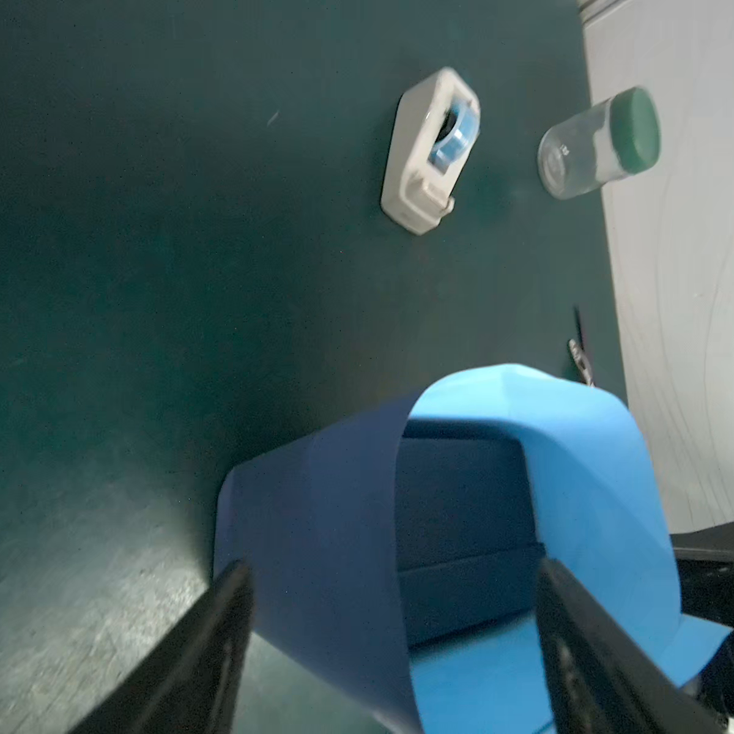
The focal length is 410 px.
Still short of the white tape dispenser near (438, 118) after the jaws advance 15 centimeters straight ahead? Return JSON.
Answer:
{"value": true}
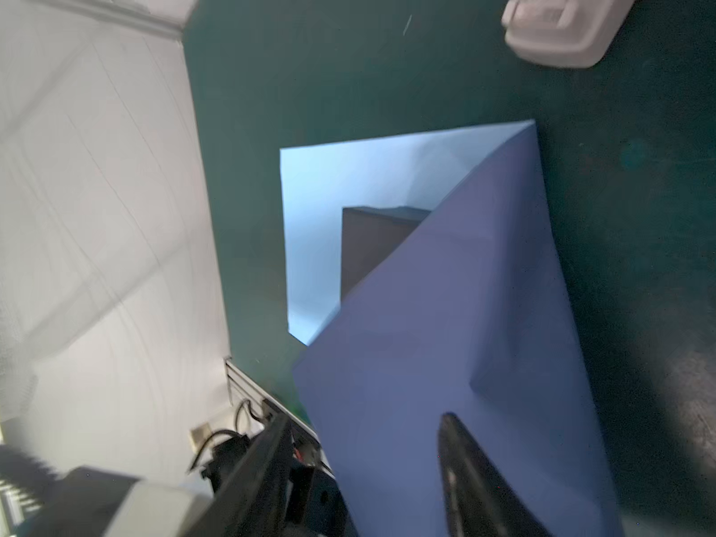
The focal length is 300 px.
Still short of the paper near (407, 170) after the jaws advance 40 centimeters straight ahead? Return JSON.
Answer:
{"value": false}
